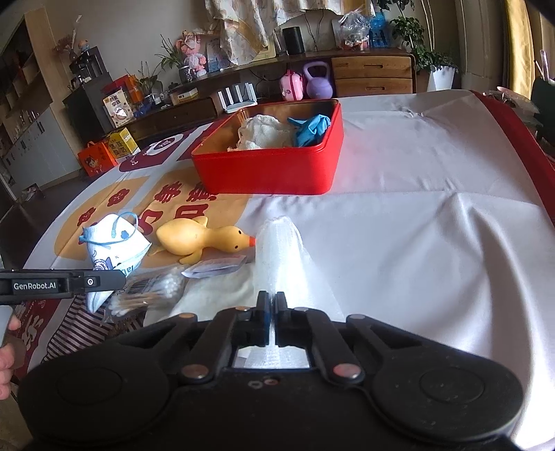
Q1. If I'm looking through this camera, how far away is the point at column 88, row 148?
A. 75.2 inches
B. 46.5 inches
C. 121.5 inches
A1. A

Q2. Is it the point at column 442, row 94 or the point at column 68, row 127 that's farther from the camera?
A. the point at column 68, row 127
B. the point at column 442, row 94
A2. A

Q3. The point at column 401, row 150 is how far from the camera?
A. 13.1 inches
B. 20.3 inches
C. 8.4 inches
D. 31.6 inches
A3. A

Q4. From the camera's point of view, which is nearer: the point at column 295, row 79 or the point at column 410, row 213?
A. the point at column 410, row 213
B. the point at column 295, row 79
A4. A

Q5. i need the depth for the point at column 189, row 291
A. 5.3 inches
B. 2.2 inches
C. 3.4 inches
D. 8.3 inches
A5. D

